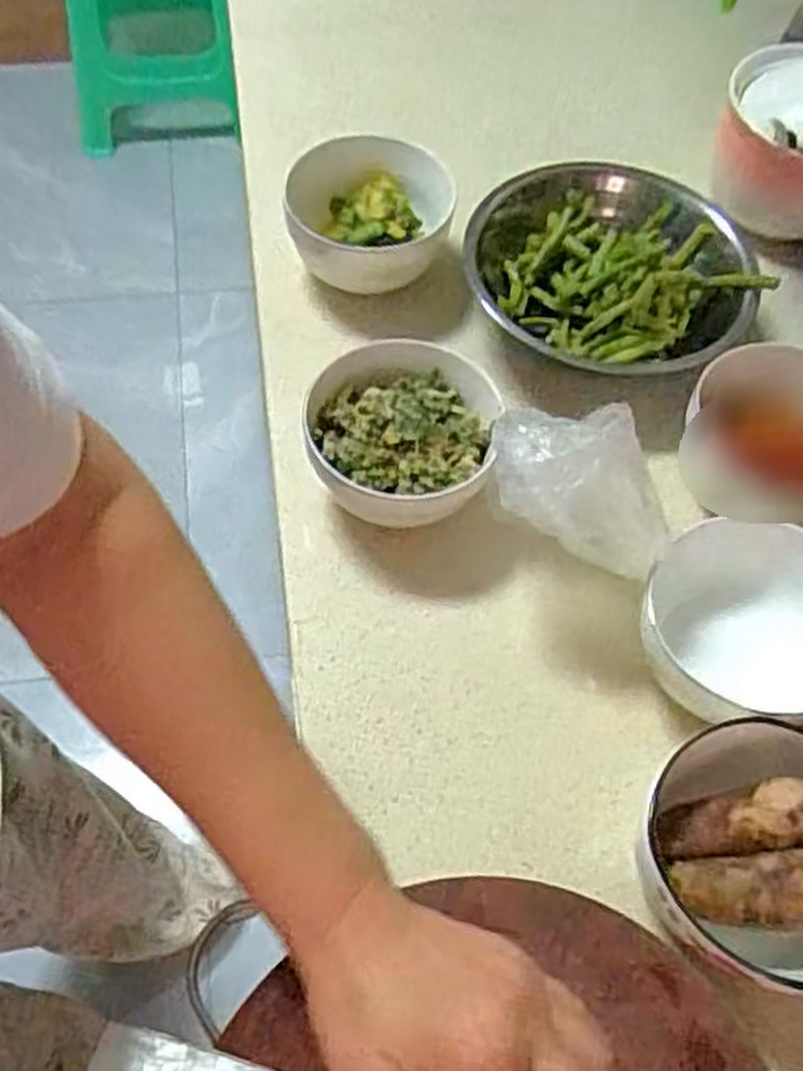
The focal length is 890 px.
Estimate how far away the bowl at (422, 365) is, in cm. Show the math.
Opposite edges: (303, 412), (503, 412)
True size ≈ 11.5 cm
Size in the image = 503 - 303 = 200 px
Depth = focal length × true size / size in the image = 890 × 11.5 / 200 = 51.2 cm
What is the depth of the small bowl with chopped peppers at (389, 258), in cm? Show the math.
Opposite edges: (283, 209), (454, 209)
True size ≈ 11.4 cm
Size in the image = 454 - 283 = 171 px
Depth = focal length × true size / size in the image = 890 × 11.4 / 171 = 59.3 cm
